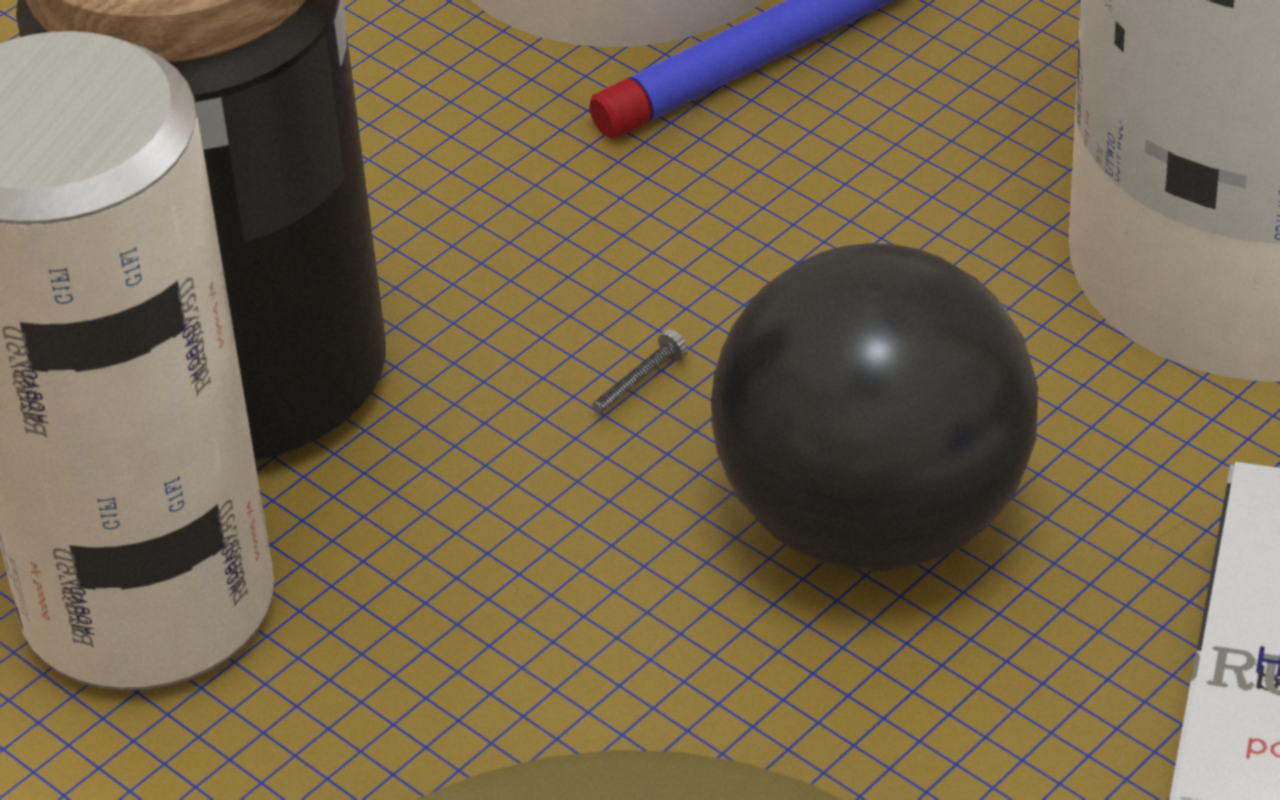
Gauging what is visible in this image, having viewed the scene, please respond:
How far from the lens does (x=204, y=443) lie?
69.2 centimetres

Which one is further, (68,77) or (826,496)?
(826,496)

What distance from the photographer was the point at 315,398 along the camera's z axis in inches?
30.12

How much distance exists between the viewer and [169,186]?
649 millimetres

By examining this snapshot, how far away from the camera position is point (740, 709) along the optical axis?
721 millimetres

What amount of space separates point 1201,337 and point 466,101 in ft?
0.63

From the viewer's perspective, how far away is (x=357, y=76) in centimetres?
87.1

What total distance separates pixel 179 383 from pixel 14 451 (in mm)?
35

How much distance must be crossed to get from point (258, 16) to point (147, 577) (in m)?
0.11

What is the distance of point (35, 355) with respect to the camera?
2.171ft

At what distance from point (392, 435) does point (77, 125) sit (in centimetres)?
15.1

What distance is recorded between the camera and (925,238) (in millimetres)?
820

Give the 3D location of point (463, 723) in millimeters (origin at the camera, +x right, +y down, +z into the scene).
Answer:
(-35, 65, 721)

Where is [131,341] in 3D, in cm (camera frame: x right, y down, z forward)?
(-9.4, -1.1, 66.3)

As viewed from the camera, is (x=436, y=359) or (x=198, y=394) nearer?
(x=198, y=394)

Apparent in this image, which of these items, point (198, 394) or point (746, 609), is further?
point (746, 609)

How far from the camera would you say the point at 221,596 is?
2.358 feet
